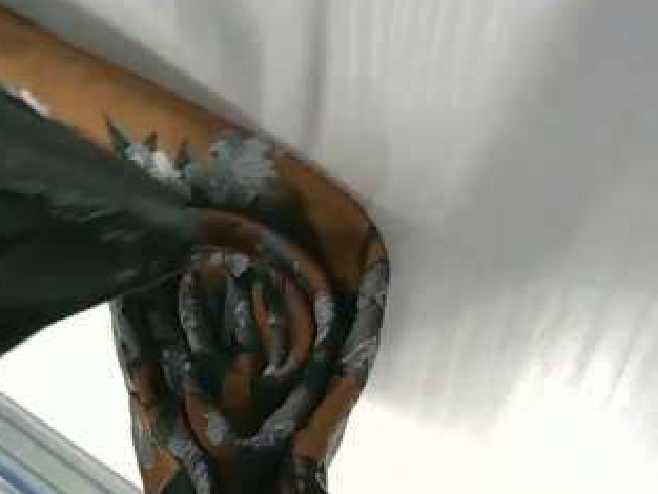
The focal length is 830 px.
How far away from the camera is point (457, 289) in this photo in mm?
178

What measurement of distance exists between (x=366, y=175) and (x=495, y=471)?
0.081 m

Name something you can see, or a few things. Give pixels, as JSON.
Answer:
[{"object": "coiled brown-orange tie", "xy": [255, 333]}]

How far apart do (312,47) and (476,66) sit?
3.5 centimetres

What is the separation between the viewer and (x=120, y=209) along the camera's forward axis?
5.34 inches

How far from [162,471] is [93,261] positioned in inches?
1.64

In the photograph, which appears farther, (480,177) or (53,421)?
(53,421)

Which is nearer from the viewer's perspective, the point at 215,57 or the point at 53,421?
the point at 215,57

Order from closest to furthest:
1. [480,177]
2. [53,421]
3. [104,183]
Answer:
[104,183]
[480,177]
[53,421]

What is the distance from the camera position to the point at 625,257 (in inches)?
6.00

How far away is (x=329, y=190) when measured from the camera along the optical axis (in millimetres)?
172

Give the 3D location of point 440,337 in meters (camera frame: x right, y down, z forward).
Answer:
(0.025, 0.021, 0.187)

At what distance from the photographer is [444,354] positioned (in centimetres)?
18.9

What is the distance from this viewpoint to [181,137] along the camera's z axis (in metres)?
0.179

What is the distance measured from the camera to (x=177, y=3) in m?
0.182

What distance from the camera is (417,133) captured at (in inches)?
6.48

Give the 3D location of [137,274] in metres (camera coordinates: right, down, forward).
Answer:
(-0.033, 0.005, 0.143)

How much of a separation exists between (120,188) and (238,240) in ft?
0.101
